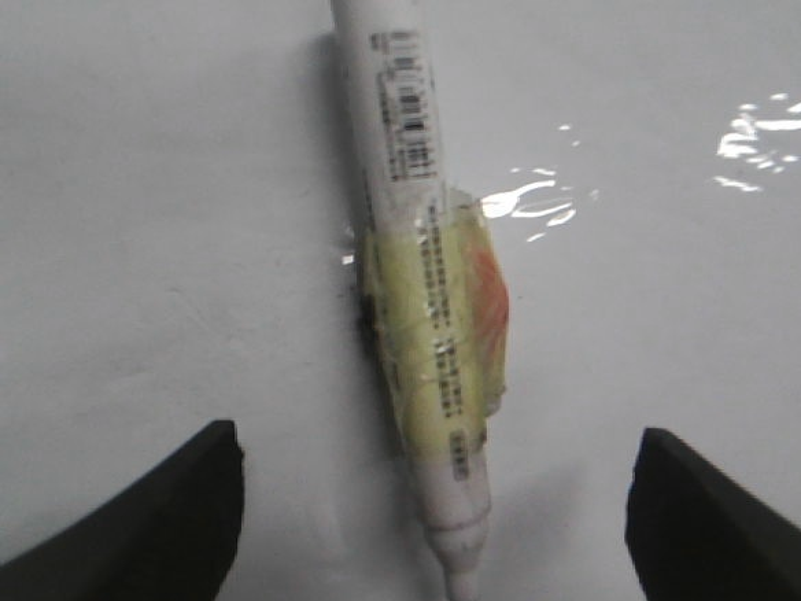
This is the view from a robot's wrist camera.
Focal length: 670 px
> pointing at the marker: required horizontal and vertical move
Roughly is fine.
Left: 0 in / up: 1 in.
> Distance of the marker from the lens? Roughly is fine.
Approx. 5 in.
